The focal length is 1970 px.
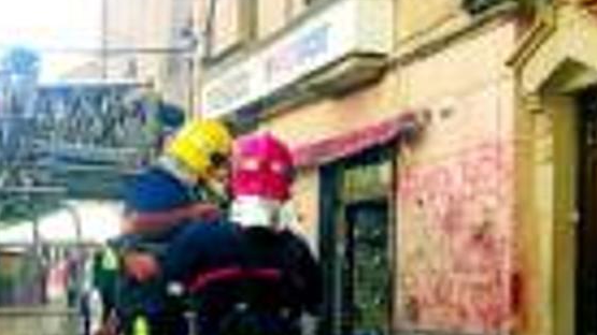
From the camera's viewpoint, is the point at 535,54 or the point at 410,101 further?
the point at 410,101

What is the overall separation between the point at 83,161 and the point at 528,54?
387cm

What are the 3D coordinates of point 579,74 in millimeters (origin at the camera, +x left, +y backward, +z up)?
(-2231, -15639, 739)

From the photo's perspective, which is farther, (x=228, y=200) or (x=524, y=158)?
(x=524, y=158)

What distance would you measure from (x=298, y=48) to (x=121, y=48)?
16037 millimetres

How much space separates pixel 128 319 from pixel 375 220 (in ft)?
47.0

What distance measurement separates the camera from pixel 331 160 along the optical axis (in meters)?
22.9

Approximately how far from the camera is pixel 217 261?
7278mm

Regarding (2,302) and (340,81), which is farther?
(340,81)

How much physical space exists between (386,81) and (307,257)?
1376 cm

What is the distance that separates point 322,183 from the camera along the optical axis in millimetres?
24219

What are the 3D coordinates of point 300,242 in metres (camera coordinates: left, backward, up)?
(-0.01, -7.55, -0.29)

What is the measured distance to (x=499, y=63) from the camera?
17248mm

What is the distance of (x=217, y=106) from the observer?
2858cm

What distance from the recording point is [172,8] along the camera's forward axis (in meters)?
35.4

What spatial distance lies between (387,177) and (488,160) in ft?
13.1

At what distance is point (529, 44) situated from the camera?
1637 cm

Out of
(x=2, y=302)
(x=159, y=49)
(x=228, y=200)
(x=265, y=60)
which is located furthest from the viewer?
(x=159, y=49)

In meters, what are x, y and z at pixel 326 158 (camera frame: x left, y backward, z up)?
(-0.32, -22.92, 0.11)

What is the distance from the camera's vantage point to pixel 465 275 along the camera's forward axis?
17997 millimetres

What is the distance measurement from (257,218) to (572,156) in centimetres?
907

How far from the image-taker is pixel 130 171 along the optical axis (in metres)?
16.8

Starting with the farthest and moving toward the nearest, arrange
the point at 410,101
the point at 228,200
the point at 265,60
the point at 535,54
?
the point at 265,60
the point at 410,101
the point at 535,54
the point at 228,200
